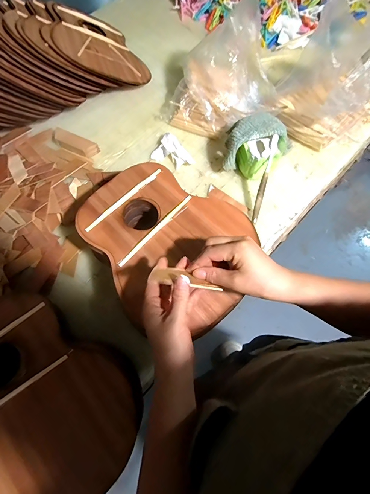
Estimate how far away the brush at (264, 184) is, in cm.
60.0
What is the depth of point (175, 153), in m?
0.659
